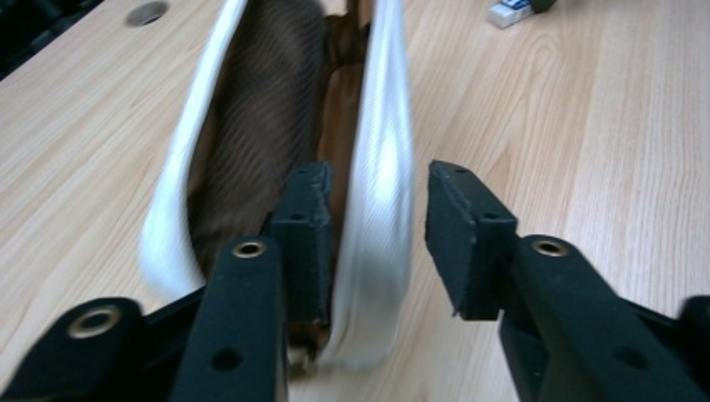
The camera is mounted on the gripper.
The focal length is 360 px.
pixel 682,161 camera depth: 0.20 metres
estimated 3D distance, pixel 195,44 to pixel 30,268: 0.23 metres
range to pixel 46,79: 0.35 metres
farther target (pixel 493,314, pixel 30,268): pixel 30,268
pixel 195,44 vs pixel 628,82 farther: pixel 195,44
